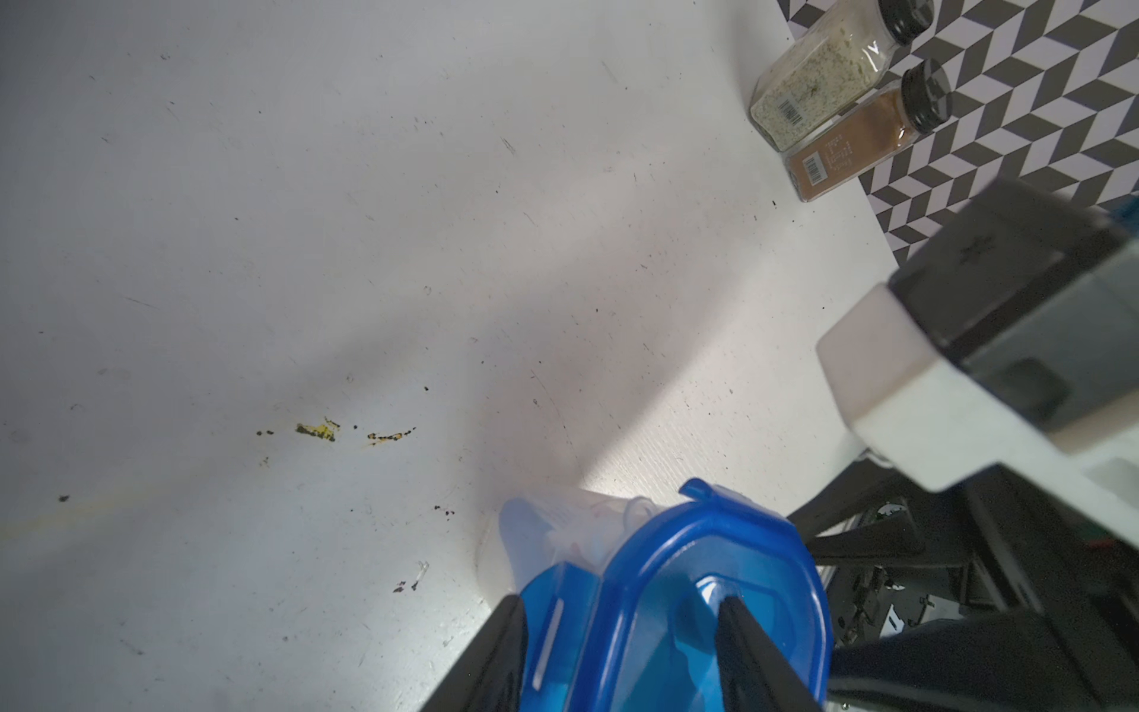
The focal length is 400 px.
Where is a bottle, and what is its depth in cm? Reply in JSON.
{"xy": [832, 65], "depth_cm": 28.5}
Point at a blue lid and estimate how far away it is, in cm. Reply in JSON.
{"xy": [623, 629], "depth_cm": 9.2}
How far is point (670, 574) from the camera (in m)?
0.101
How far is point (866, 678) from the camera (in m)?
0.120
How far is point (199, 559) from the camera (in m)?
0.157
